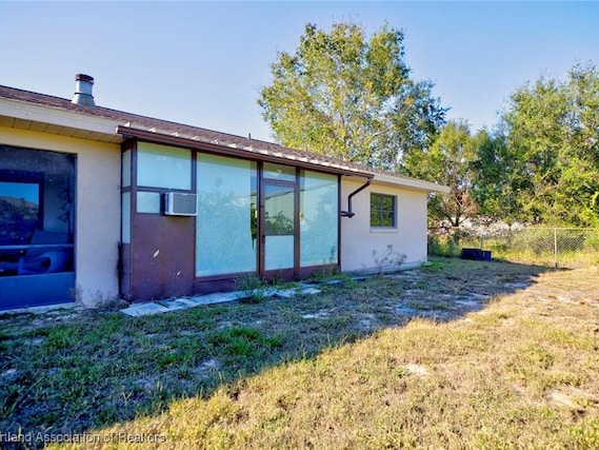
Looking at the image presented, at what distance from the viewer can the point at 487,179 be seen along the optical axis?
16135 millimetres

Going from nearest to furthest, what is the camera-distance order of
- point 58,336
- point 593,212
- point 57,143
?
point 58,336, point 57,143, point 593,212

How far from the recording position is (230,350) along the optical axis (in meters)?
3.08

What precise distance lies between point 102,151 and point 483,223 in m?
16.6

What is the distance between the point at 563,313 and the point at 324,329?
3.48 m

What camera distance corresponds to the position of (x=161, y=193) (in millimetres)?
5040

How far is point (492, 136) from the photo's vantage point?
1666 cm

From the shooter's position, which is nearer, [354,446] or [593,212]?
[354,446]

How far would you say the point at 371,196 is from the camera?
924 centimetres

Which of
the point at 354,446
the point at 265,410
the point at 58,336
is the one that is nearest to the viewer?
the point at 354,446

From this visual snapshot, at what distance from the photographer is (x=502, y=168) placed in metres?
15.9

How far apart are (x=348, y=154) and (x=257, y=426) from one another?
56.8ft

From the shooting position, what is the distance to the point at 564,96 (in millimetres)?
14942

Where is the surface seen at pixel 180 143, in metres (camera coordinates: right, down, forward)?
(-1.77, -1.21, 5.08)

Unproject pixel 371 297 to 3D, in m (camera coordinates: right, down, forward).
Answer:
(1.18, 1.19, 5.49)

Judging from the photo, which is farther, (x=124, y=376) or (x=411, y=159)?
(x=411, y=159)

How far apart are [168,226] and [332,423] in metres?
3.96

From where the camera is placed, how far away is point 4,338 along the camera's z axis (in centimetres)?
336

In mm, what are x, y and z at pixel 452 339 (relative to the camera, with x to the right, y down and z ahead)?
(1563, 1173, 3383)

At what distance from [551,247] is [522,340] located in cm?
1027

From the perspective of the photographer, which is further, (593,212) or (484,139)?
(484,139)

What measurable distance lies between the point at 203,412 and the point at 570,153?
1838 centimetres

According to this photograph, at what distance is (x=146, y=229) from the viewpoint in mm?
4905
